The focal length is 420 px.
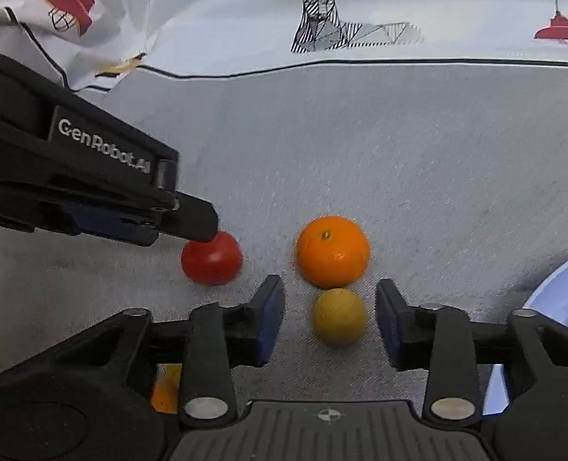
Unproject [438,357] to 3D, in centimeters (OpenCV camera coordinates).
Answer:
(2.9, 2.5, 7.4)

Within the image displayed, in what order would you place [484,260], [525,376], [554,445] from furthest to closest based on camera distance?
[484,260]
[525,376]
[554,445]

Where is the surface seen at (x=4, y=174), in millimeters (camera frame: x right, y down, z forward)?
(-74, -12, 92)

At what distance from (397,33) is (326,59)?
0.078 metres

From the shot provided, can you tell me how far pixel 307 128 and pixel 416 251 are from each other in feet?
0.412

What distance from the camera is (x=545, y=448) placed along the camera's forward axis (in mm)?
44

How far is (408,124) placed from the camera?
0.916 ft

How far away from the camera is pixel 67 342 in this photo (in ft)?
0.261

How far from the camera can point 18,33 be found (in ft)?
1.006

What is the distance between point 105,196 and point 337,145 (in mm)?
195

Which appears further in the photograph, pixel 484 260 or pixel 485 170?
pixel 485 170

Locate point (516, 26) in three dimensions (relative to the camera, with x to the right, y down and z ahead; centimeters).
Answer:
(22.3, -19.6, 32.6)

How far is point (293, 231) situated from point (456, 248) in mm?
95

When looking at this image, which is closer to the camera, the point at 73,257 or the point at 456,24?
the point at 73,257

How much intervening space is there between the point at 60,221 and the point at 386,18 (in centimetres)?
34.9

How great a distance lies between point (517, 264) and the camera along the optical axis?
0.203m

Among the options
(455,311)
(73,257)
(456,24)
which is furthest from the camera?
(456,24)

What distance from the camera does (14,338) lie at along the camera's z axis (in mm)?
237

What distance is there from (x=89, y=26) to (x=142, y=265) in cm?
29.6

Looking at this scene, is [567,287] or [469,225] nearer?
[567,287]

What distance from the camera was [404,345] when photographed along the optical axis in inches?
3.63

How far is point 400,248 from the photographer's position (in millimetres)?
228

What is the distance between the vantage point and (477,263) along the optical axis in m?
0.211
